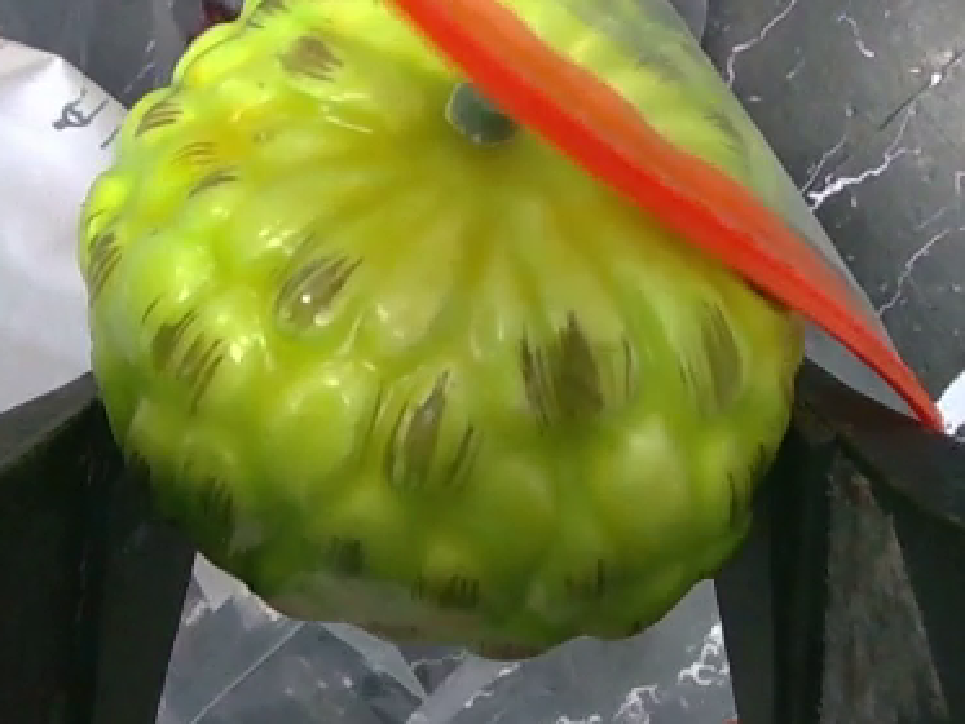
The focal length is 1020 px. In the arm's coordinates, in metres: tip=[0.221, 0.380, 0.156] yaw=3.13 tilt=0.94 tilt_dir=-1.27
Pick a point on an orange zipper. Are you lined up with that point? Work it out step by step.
Orange zipper: at (542, 104)
Where the gripper would land if lowered straight down: (669, 274)
Gap right in the picture ≈ 0.028 m (as if seen from straight overhead; perspective puts the point's pixel left of the landing spot)
Gap up in the picture ≈ 0.028 m
Picture right, in the arm's axes = (cos(yaw), sin(yaw)) = (cos(3.13), sin(3.13)) = (-1.000, 0.012)
Picture up, in the arm's axes = (-sin(yaw), cos(yaw)) = (-0.012, -1.000)
Move = gap right × picture right + gap up × picture up = 0.028 × (-1.000, 0.012) + 0.028 × (-0.012, -1.000) = (-0.028, -0.028) m
New position = tip + move = (0.221, 0.380) + (-0.028, -0.028) = (0.193, 0.352) m
Length of the move = √((-0.028)² + (-0.028)²) = 0.040 m
Lined up (within 0.02 m)? 0.040 ≥ 0.02, so no
